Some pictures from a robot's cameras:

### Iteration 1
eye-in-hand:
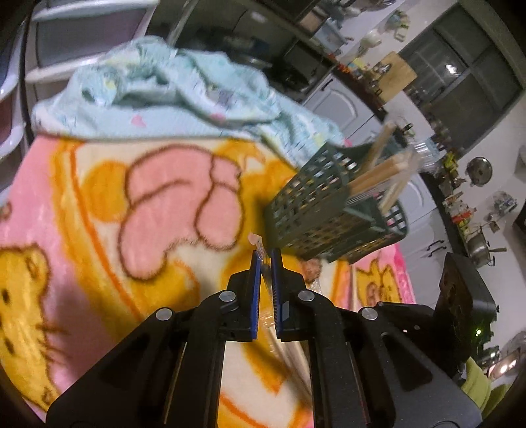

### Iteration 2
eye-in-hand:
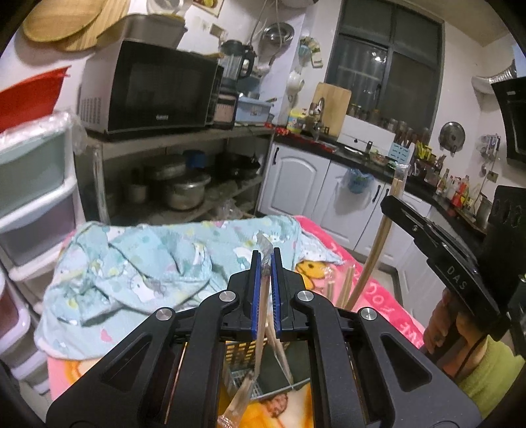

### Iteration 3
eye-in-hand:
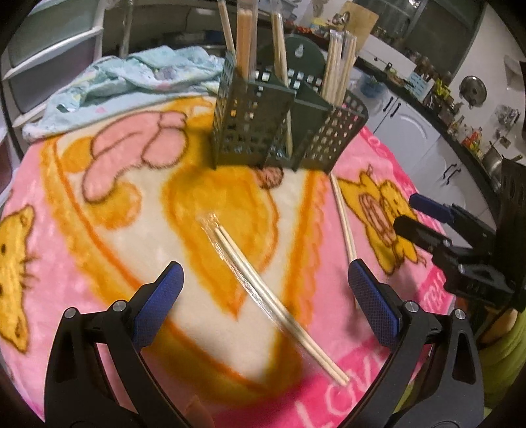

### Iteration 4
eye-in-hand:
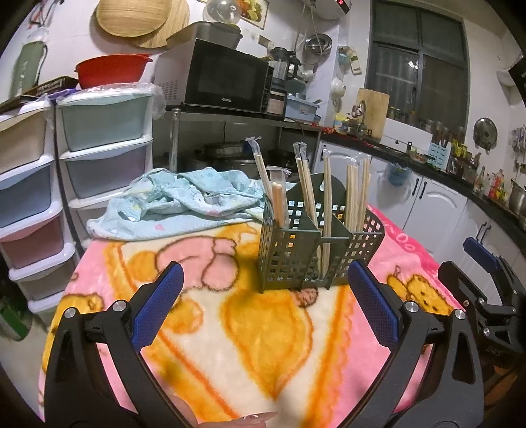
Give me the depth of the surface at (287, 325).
9.0 in.
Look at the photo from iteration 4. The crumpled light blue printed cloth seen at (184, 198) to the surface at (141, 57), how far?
19.6 in.
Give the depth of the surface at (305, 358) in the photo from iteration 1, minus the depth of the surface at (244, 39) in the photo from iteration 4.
-31.4 in.
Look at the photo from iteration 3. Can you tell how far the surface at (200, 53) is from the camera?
12.7 in.
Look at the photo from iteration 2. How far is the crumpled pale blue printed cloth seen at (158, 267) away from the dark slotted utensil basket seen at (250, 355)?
9.1 in.
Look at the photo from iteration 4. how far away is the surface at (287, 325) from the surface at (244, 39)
57.8 in.
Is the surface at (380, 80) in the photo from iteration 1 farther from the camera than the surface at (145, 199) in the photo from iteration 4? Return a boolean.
True
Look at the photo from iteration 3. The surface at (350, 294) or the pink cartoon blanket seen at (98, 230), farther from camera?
The surface at (350, 294).
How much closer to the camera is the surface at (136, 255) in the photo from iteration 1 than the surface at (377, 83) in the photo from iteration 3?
30.9 in.
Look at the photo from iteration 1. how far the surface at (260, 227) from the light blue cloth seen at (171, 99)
8.6 in.
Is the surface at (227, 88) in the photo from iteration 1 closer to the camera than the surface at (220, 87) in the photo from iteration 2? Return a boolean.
True
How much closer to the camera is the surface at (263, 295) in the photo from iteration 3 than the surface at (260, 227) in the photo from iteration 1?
3.3 in.
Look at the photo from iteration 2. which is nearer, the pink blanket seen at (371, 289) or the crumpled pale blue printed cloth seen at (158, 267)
The crumpled pale blue printed cloth.
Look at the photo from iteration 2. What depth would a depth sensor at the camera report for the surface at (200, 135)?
27.2 in.
